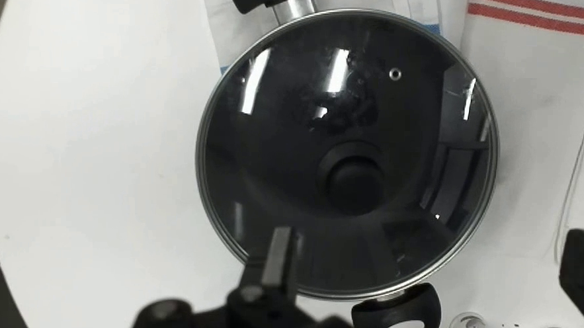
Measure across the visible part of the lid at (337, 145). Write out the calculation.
Real size ≈ 23.7 cm
Edges: (221, 81), (476, 223)
Size in pixels = sqrt((476 - 221)^2 + (223 - 81)^2) = 292 px
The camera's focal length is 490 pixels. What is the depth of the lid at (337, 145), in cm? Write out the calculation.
Depth = focal length * real size / size in pixels = 490 * 23.7 / 292 = 39.8 cm
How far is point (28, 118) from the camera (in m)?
0.492
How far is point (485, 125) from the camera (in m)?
0.384
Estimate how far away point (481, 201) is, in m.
0.397
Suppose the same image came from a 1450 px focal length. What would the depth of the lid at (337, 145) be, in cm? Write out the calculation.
Depth = focal length * real size / size in pixels = 1450 * 23.7 / 292 = 117.7 cm
